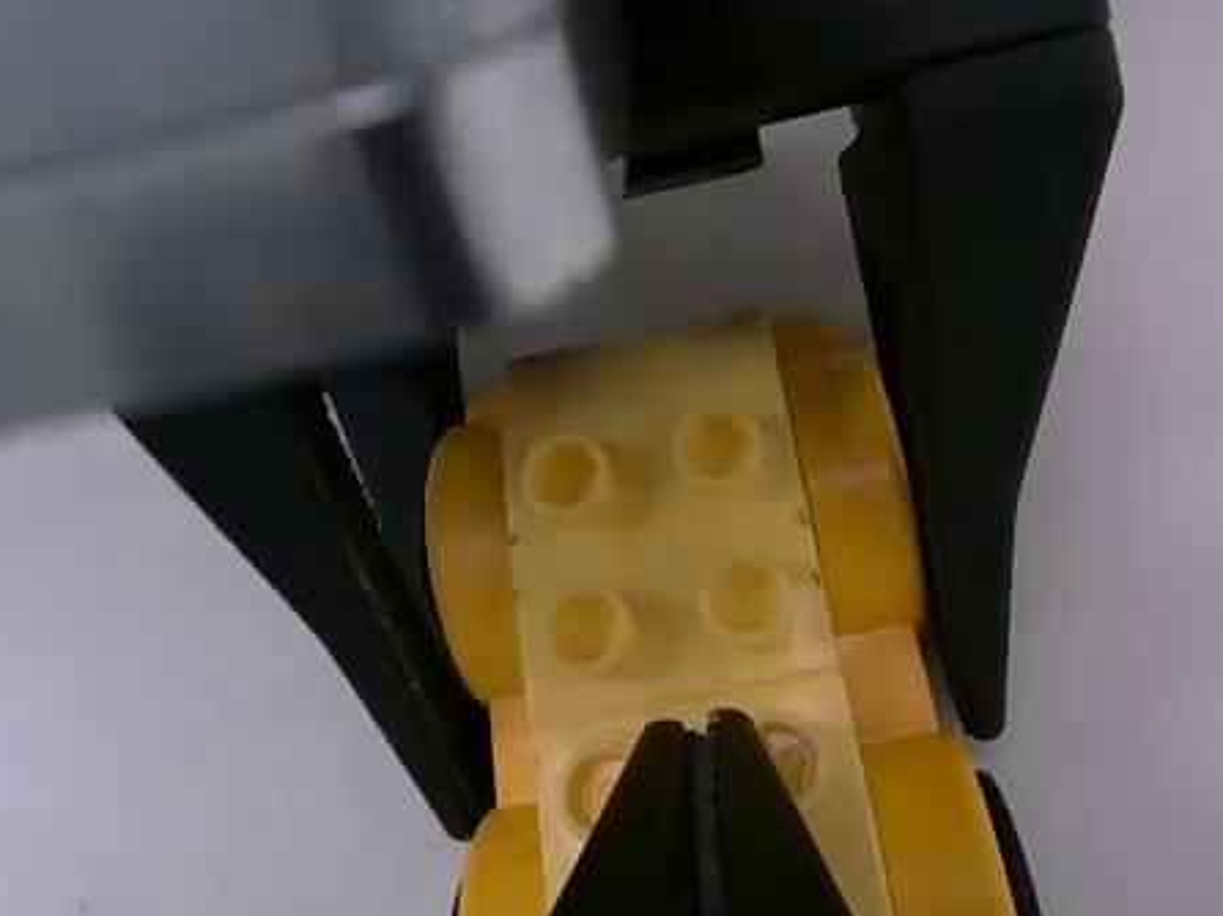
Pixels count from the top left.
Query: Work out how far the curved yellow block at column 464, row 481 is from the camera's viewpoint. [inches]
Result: 4.6
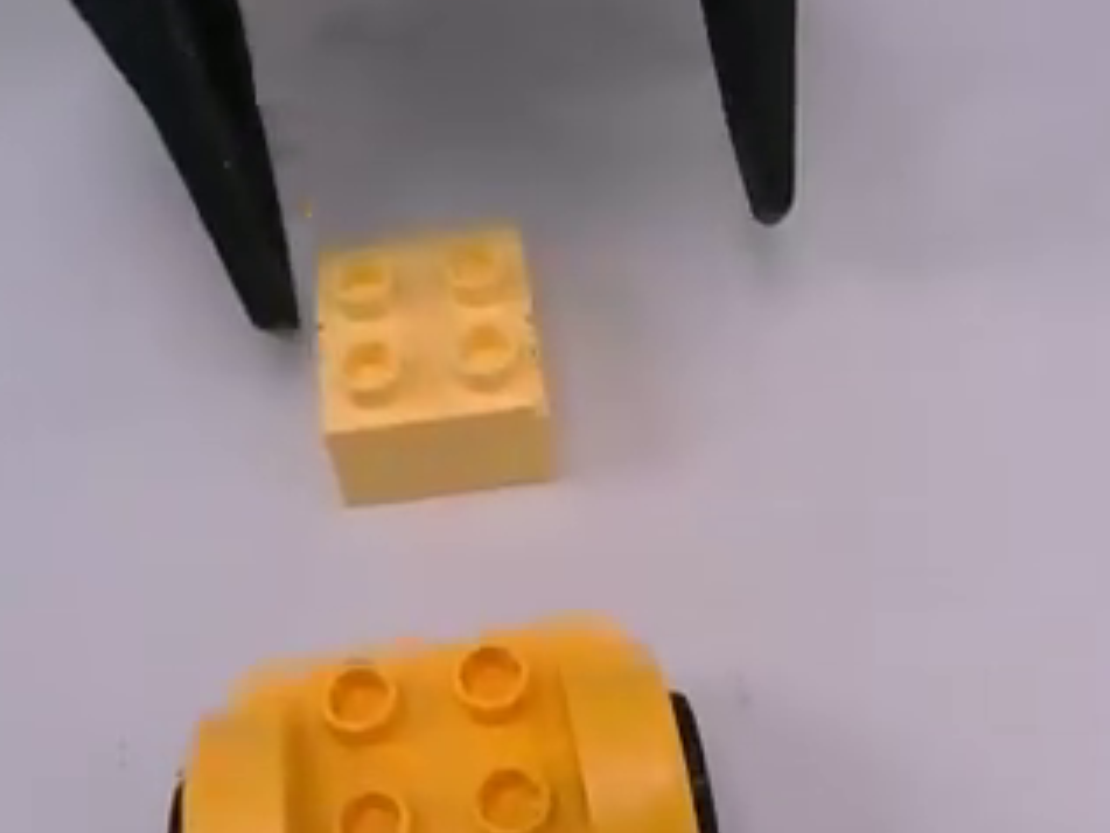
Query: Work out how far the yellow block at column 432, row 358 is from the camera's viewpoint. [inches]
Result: 7.8
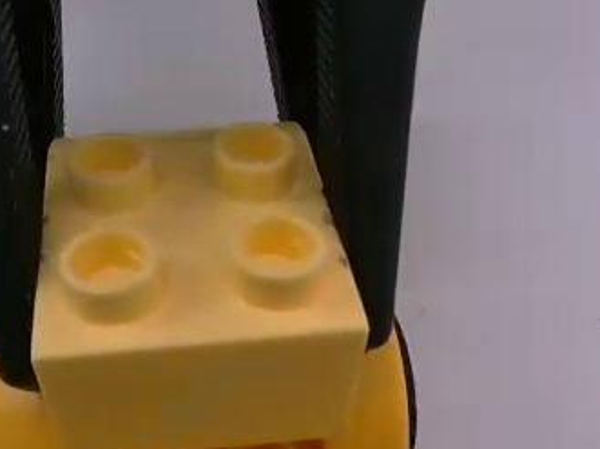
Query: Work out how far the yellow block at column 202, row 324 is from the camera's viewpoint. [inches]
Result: 2.7
